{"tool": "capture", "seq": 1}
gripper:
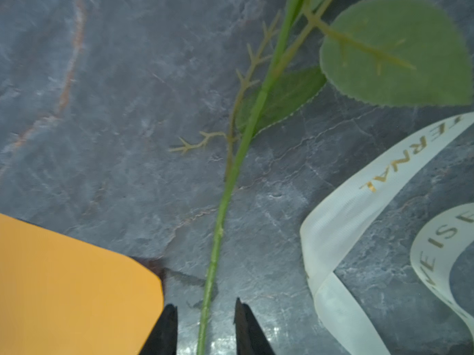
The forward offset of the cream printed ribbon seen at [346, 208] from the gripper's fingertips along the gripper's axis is 4.0 cm.
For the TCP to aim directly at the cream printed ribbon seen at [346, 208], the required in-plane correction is 7.5 cm to the right and 2.4 cm up.
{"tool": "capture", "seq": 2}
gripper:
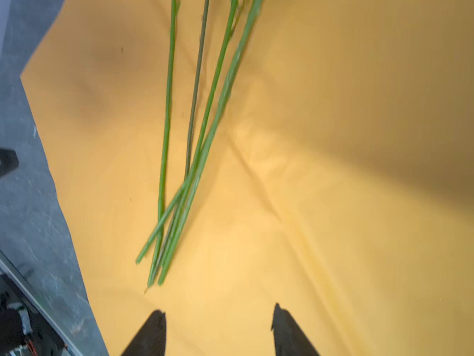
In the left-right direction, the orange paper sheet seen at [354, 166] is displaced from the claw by 11.1 cm to the right.
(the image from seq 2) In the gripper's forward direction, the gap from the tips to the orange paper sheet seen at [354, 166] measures 11.6 cm.
